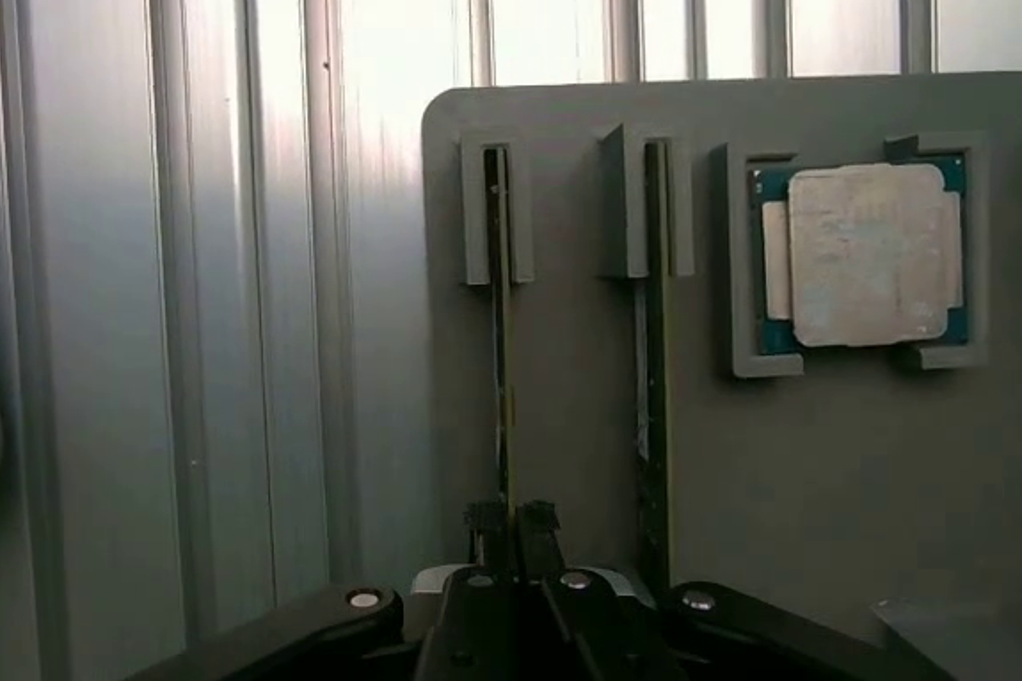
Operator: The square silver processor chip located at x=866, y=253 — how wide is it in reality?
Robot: roughly 49mm
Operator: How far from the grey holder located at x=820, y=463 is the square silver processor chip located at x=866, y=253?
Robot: roughly 57mm
